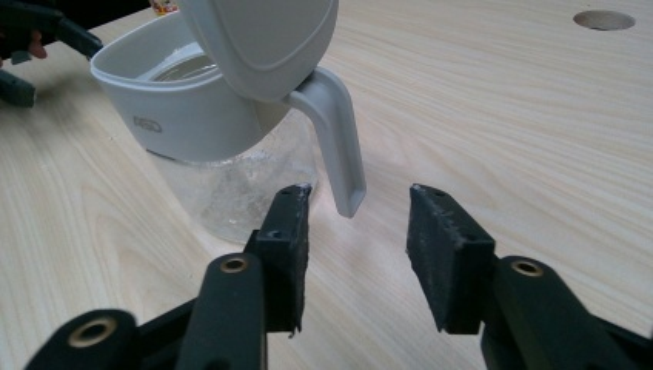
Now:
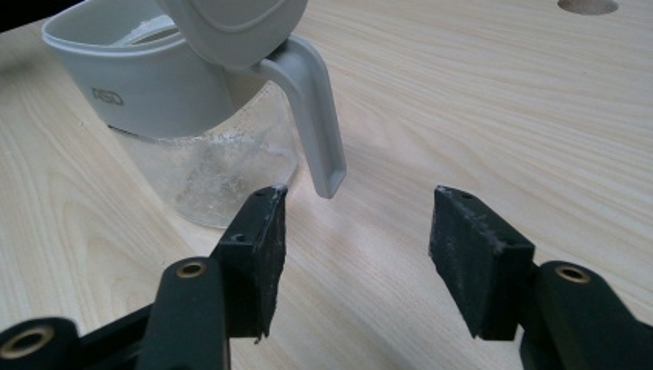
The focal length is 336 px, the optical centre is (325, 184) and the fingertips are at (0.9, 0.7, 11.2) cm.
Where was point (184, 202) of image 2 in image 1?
[210, 218]
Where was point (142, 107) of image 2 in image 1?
[179, 134]
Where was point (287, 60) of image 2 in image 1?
[313, 90]
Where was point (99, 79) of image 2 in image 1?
[141, 109]
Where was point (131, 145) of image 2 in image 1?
[165, 167]
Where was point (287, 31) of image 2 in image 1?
[314, 63]
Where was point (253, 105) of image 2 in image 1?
[279, 129]
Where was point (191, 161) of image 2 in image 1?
[221, 182]
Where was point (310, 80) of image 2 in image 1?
[334, 108]
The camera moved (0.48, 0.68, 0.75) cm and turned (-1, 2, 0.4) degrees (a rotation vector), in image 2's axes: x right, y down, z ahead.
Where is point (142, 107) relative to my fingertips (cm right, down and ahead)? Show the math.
Match in image 1: (179, 134)
Lens distortion: small
Without the rotation = (179, 134) rotated by (1, -2, -0.4) degrees = (164, 128)
Parallax in x = 164 − 142 = 22 px
Pixels from centre = 164 − 325 = -161 px
Depth = (focal length × move right − pixels from centre × move ahead) / parallax = (336 × 0.48 − (-161) × 0.75) / 22 = (161.28 − (-120.75)) / 22 = 282.03 / 22 = 12.8 cm
Right of the camera = (x − centre x) × depth / focal length = (142 − 325) × 12.8 / 336 = -7.0 cm
Down from the camera = (y − centre y) × depth / focal length = (107 − 184) × 12.8 / 336 = -2.9 cm
From the fingertips = (right, down, depth) − fingertips = (-7.0, -2.9, 12.8) − (0.9, 0.7, 11.2) = (-7.9, -3.6, 1.6) cm
Between the fingers? no
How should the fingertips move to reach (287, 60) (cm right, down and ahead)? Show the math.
Match in image 1: (313, 90)
Lens distortion: small
Without the rotation = (313, 90) rotated by (1, -2, -0.4) degrees = (300, 84)
Parallax in y = 84 − 60 = 24 px
Pixels from centre = 84 − 184 = -100 px
Depth = (focal length × move down − pixels from centre × move ahead) / parallax = (336 × 0.68 − (-100) × 0.75) / 24 = (228.48 − (-75)) / 24 = 303.48 / 24 = 12.6 cm
Right of the camera = (x − centre x) × depth / focal length = (287 − 325) × 12.6 / 336 = -1.4 cm
Down from the camera = (y − centre y) × depth / focal length = (60 − 184) × 12.6 / 336 = -4.6 cm
From the fingertips = (right, down, depth) − fingertips = (-1.4, -4.6, 12.6) − (0.9, 0.7, 11.2) = (-2.3, -5.3, 1.4) cm
Between the fingers? no
